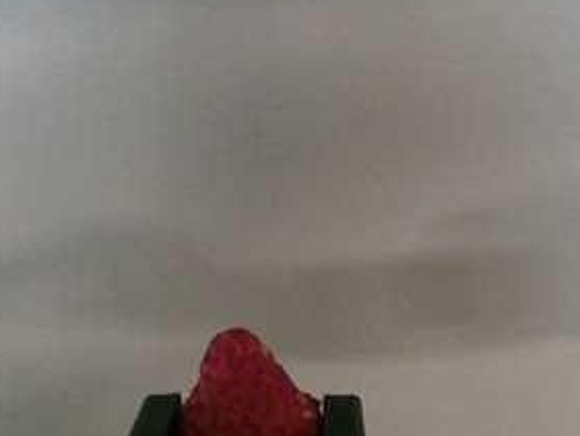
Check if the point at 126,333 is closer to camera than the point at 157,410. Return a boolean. False
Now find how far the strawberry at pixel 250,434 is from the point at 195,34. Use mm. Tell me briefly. 103 millimeters or so.
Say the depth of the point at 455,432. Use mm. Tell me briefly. Its depth is about 235 millimeters.
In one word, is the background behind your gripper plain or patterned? Plain
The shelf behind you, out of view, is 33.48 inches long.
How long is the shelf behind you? 33.48 inches long
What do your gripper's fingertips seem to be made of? They seem to be made of dark rubber or plastic.
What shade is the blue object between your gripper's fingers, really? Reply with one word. Red
